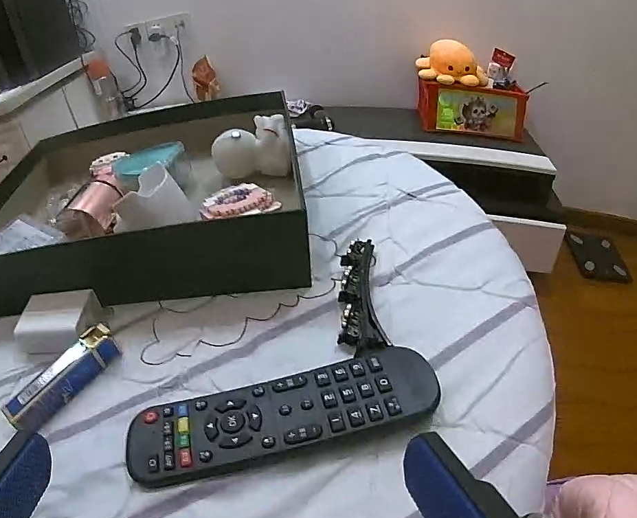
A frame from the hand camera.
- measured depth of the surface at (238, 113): 41.5 centimetres
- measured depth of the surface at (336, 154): 40.2 centimetres
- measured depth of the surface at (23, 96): 93.6 centimetres
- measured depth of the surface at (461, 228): 30.7 centimetres
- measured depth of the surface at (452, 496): 8.2 centimetres
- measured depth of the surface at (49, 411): 18.7 centimetres
